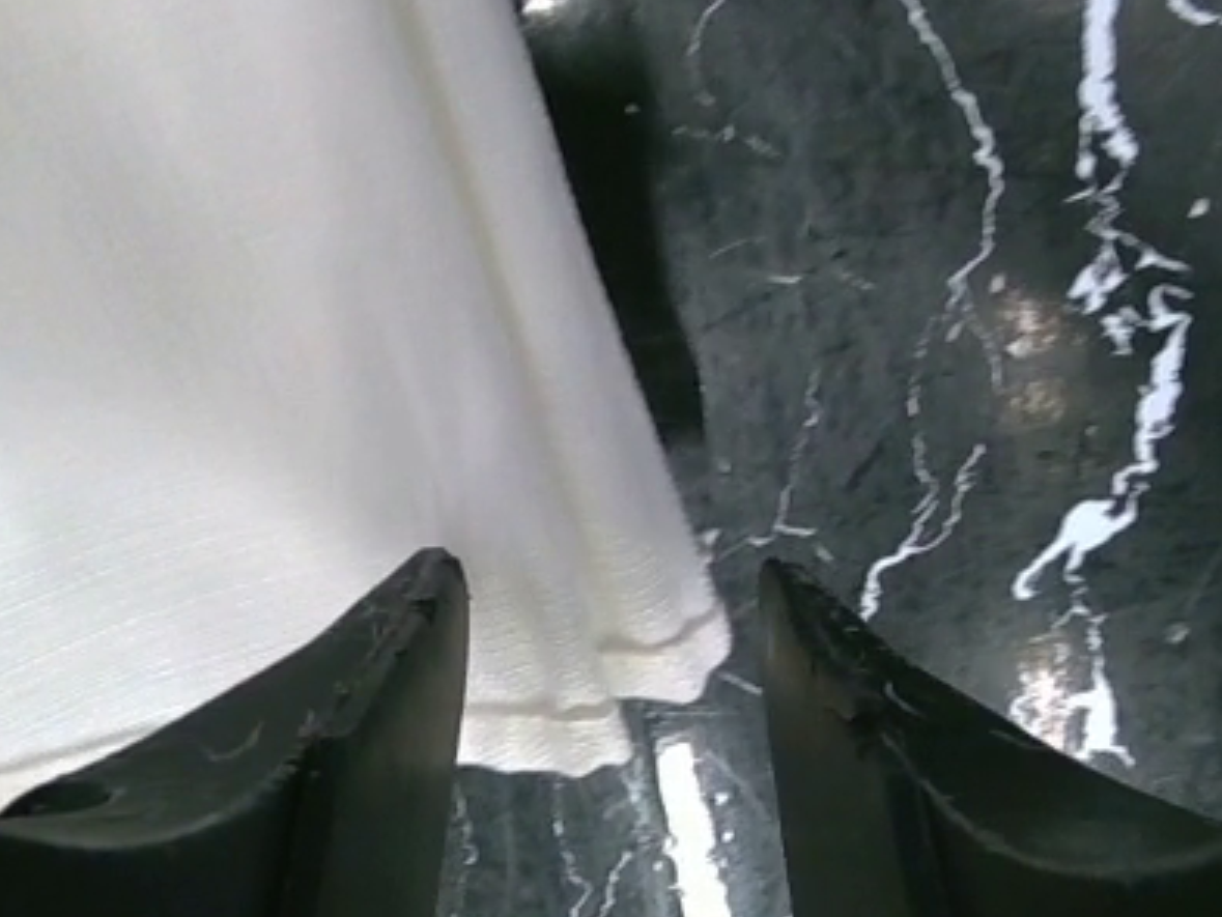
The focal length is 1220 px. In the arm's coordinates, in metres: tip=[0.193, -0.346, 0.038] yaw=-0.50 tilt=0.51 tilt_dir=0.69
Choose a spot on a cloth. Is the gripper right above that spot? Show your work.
Cloth: pixel (116, 281)
Spot straight below the gripper: (608, 561)
Offset right in the picture ≈ -0.056 m
Offset up in the picture ≈ 0.036 m
Picture right, in the arm's axes = (cos(yaw), sin(yaw)) = (cos(-0.50), sin(-0.50)) = (0.878, -0.479)
Picture up, in the arm's axes = (-sin(yaw), cos(yaw)) = (0.479, 0.878)
Move = offset right * picture right + offset up * picture up = -0.056 * (0.878, -0.479) + 0.036 * (0.479, 0.878) = (-0.032, 0.058) m
New position = tip + move = (0.193, -0.346) + (-0.032, 0.058) = (0.161, -0.288) m
Distance to move = sqrt((-0.032)^2 + 0.058^2) = 0.066 m
Lined up (within 0.02 m)? 0.066 >= 0.02, so no
